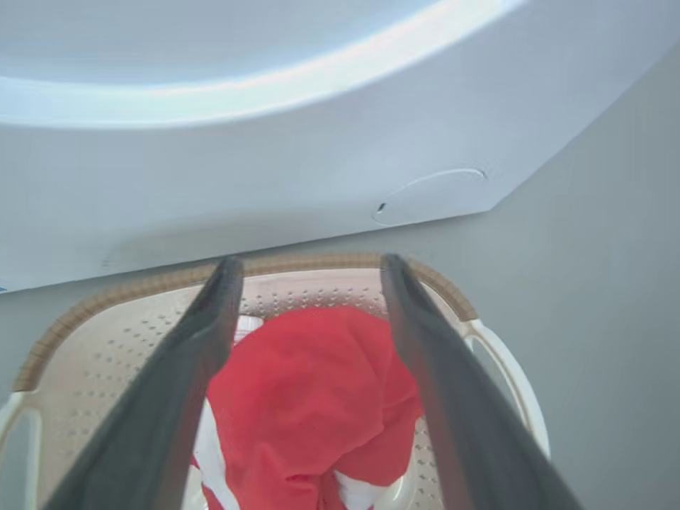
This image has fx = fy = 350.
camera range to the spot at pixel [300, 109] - 20 centimeters
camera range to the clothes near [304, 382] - 27 centimeters
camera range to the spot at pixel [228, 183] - 26 centimeters
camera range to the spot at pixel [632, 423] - 39 centimeters
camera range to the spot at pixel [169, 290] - 25 centimeters
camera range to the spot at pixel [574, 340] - 42 centimeters
